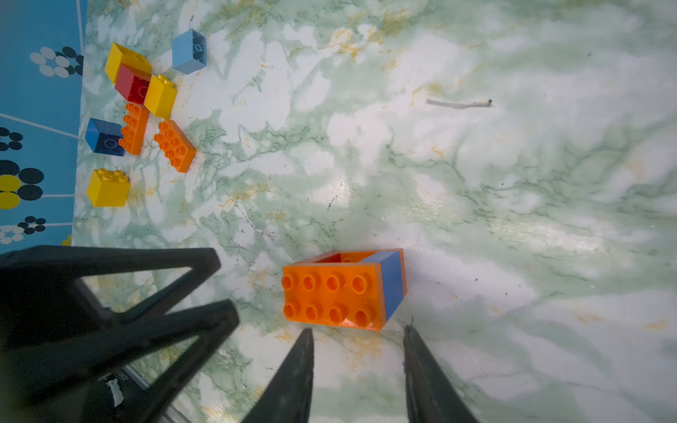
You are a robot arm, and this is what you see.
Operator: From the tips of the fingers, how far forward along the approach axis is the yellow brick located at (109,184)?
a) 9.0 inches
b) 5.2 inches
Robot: a)
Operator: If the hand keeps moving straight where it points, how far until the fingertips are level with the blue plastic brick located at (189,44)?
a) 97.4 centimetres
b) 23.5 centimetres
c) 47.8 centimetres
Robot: b)
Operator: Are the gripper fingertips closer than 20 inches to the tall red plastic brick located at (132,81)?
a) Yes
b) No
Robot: a)
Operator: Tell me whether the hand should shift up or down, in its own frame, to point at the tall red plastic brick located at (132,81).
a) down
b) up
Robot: b)
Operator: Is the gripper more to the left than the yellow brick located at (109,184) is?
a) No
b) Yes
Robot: a)
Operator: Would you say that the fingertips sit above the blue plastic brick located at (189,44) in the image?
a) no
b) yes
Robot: a)
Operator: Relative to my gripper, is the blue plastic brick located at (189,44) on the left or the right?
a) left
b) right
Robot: a)
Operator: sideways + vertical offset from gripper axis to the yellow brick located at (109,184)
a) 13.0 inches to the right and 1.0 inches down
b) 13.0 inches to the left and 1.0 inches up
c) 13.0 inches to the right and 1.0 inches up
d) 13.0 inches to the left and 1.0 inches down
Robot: d)
